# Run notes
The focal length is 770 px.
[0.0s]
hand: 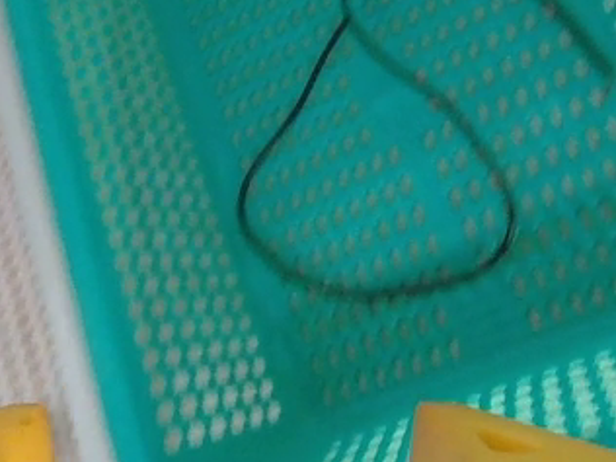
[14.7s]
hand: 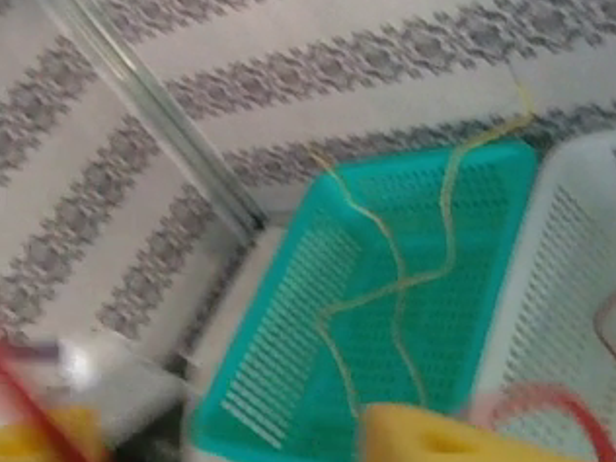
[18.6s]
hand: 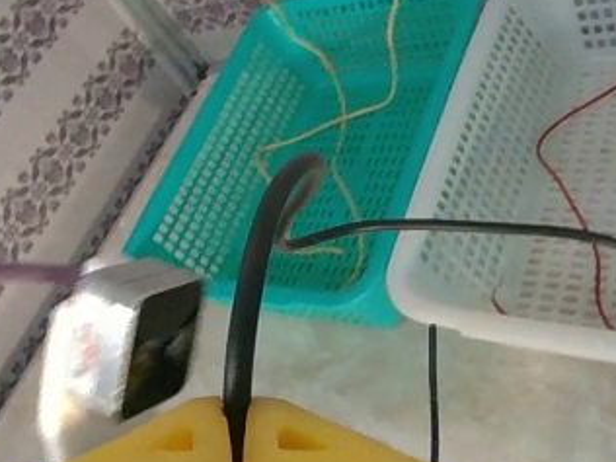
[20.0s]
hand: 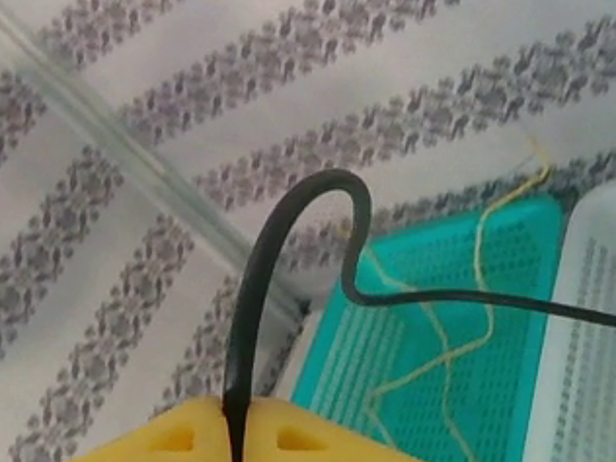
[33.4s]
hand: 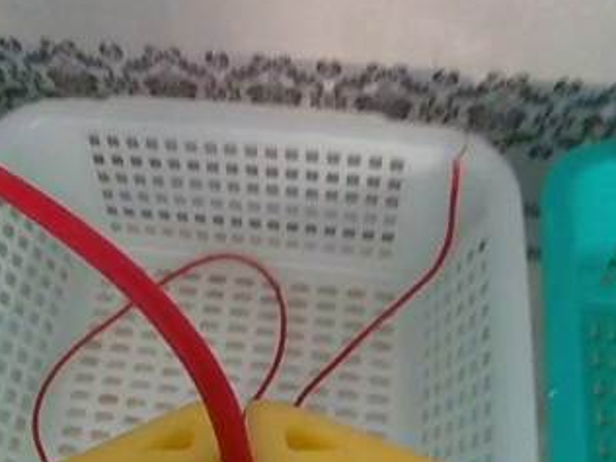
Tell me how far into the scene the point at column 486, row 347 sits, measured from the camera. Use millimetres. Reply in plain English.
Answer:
Depth: 339 mm.
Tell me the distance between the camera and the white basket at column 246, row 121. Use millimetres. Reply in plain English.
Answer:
It's 376 mm away.
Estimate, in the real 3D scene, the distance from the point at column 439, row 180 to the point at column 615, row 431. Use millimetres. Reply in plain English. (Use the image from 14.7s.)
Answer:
About 291 mm.
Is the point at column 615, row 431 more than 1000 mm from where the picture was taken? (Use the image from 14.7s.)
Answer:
No
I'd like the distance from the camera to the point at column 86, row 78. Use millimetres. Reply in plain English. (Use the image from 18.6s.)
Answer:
It's 924 mm away.
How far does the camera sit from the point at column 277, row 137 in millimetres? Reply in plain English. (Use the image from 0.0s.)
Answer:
The camera is 388 mm from the point at column 277, row 137.
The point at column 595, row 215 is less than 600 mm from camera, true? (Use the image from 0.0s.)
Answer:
Yes
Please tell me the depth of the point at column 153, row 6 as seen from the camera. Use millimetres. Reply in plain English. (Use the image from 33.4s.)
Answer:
Roughly 371 mm from the viewpoint.
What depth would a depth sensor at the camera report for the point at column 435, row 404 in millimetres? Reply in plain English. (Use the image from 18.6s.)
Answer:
It's roughly 571 mm from the lens.
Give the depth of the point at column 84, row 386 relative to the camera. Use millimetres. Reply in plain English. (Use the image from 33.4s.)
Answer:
Depth: 416 mm.
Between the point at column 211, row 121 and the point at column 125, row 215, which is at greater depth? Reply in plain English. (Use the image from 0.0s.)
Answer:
The point at column 211, row 121 is farther.
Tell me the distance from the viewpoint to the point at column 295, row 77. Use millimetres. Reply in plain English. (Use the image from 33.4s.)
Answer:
I'd say 409 mm.
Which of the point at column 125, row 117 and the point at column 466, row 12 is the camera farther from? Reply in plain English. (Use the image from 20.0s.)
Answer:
The point at column 125, row 117, by depth.
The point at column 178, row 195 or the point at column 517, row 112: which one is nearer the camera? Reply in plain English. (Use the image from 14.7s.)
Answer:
The closer one is the point at column 517, row 112.
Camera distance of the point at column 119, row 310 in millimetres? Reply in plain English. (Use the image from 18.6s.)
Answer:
223 mm, roughly.
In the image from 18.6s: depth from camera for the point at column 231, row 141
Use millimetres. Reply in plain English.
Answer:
Roughly 759 mm.
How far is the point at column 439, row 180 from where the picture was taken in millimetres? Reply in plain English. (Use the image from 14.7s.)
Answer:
Approximately 806 mm.
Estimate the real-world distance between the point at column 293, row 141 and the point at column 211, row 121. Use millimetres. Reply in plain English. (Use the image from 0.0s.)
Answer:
approx 48 mm
